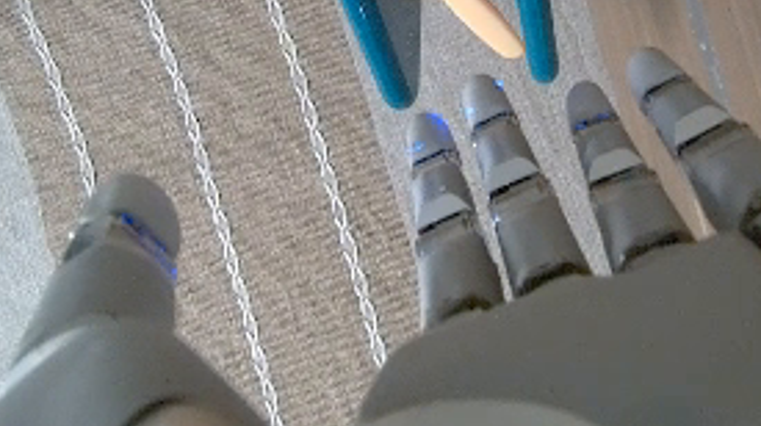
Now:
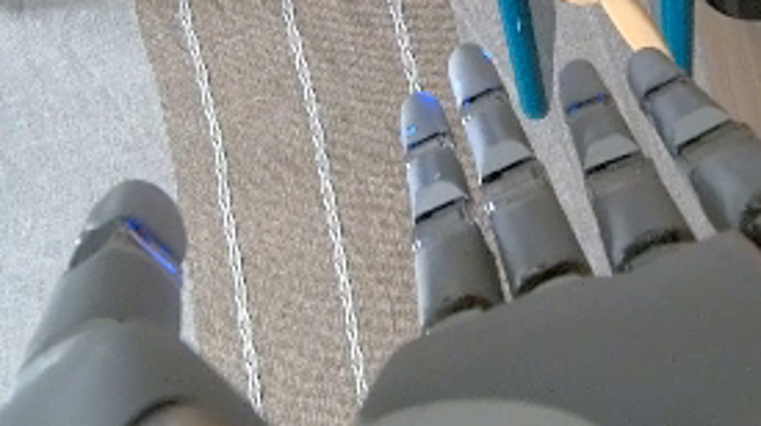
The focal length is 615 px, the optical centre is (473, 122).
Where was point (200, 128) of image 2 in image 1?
[60, 134]
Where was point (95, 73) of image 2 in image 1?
out of view
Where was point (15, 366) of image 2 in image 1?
out of view
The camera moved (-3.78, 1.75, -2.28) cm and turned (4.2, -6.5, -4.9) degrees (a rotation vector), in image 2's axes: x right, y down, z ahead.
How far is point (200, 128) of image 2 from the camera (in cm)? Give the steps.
Same point in image 1: (60, 134)
Lens distortion: small
Without the rotation = (60, 134) rotated by (-4.2, 6.5, 4.9) degrees = (152, 147)
Shift in x = 152 - 200 = -48 px
Pixels from centre = 152 - 473 = -321 px
Depth = (focal length * move right - pixels from centre * move ahead) / shift = (615 * (-3.78) - (-321) * (-2.28)) / (-48) = (-2324.7 - 731.88) / (-48) = -3056.58 / (-48) = 63.7 cm
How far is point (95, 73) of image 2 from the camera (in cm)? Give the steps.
Same point in image 1: out of view, so can't triangulate
Depth: about 65.1 cm
